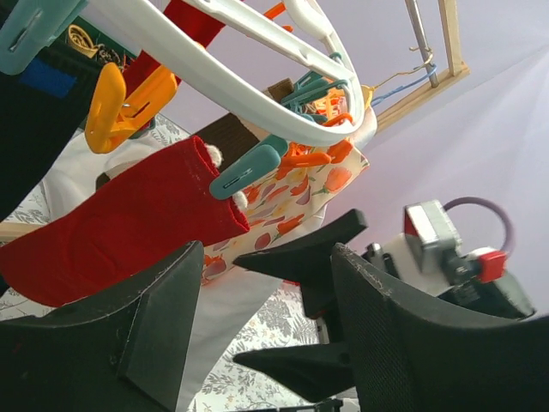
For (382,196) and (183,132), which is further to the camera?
(382,196)

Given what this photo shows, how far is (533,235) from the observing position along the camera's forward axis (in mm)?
790

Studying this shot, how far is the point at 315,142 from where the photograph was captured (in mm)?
205

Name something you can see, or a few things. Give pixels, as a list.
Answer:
- teal clip (244, 172)
- red sock (121, 233)

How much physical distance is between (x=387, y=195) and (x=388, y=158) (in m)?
0.14

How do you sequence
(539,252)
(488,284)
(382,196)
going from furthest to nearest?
(382,196)
(539,252)
(488,284)

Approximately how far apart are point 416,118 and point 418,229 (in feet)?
3.37

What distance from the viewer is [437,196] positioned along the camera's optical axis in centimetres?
97.8

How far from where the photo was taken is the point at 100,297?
0.287 feet

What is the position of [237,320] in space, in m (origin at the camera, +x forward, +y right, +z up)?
(0.418, -0.038, -0.139)

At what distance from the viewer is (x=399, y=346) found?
0.07 meters

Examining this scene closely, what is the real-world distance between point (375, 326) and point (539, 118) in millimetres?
1095

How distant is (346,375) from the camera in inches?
9.45

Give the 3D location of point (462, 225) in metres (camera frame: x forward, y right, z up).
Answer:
(0.902, 0.528, -0.044)

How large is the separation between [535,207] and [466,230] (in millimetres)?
160

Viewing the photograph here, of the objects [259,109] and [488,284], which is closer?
[259,109]

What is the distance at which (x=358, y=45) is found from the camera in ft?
2.76

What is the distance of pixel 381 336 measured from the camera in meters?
0.08
